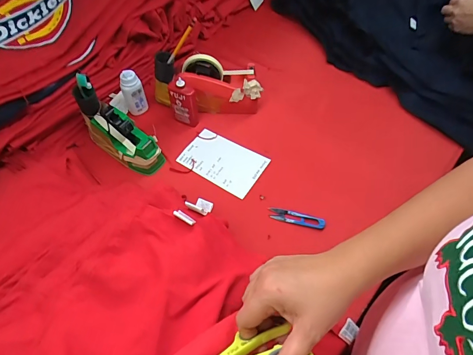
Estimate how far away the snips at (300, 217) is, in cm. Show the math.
Opposite edges: (270, 211), (326, 224)
Actual span ≈ 10.4 cm
Span in the image = √((326 - 270)² + (224 - 211)²) = 57 px
Focal length ≈ 330 px
Depth = focal length × actual span / span in the image = 330 × 10.4 / 57 = 60.2 cm
